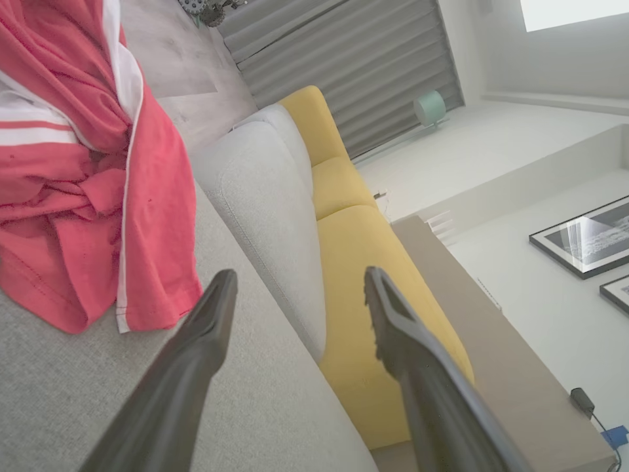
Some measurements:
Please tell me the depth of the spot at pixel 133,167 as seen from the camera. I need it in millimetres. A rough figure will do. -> approx. 209 mm
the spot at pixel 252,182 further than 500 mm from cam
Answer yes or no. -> yes
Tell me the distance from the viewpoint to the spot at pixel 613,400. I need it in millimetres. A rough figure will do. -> approx. 1010 mm
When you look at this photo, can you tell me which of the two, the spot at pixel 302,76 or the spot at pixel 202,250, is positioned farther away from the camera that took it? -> the spot at pixel 302,76
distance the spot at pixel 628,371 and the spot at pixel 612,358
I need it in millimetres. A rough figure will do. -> approx. 65 mm
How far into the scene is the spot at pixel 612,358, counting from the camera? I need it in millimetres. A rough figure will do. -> approx. 1125 mm
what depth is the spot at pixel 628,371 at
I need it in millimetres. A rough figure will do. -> approx. 1064 mm
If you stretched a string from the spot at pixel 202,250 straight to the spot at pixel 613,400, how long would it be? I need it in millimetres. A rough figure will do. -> approx. 1375 mm
